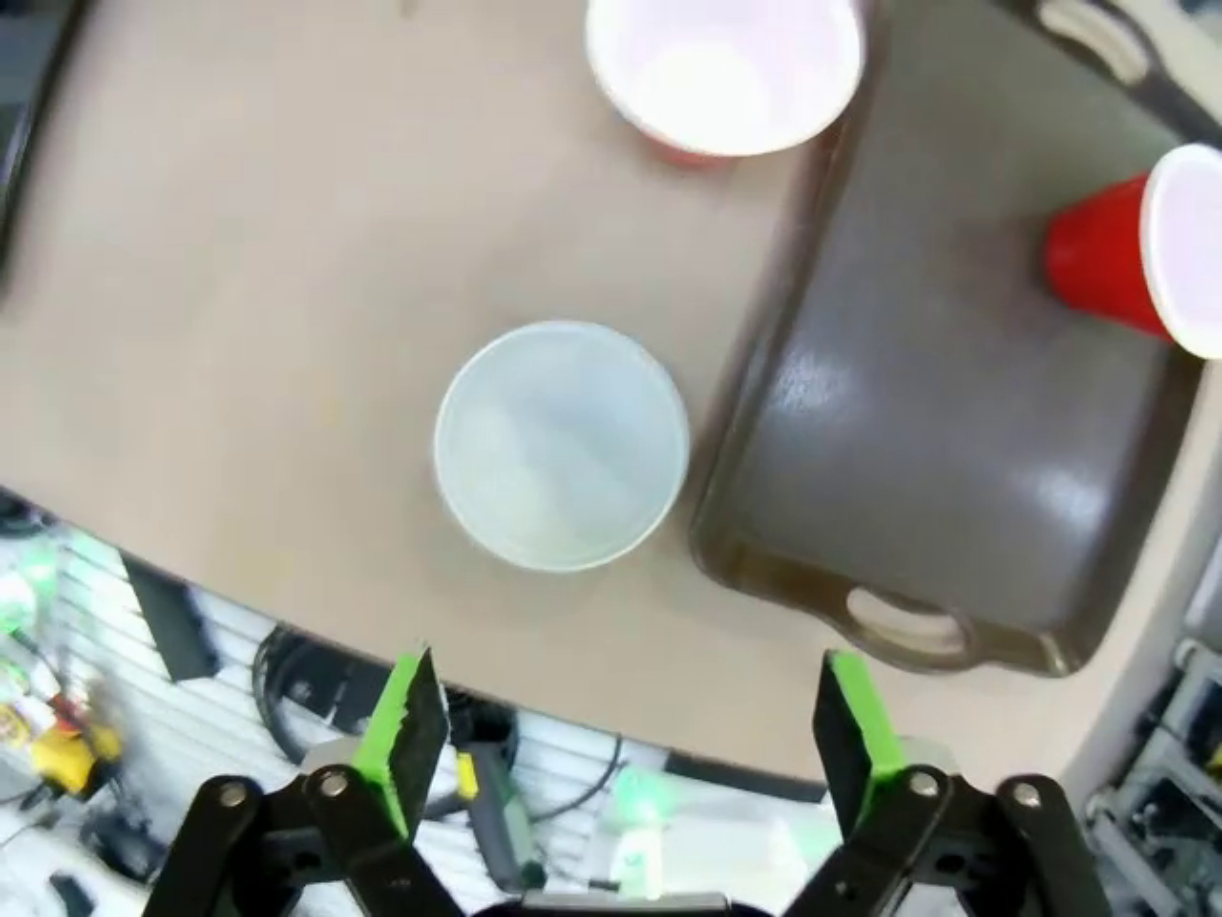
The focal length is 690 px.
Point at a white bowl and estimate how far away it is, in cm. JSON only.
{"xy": [562, 444], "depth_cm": 34.8}
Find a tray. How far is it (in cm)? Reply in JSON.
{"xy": [944, 459], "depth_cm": 35.2}
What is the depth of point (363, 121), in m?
0.31
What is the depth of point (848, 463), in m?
0.35
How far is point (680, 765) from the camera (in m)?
0.56
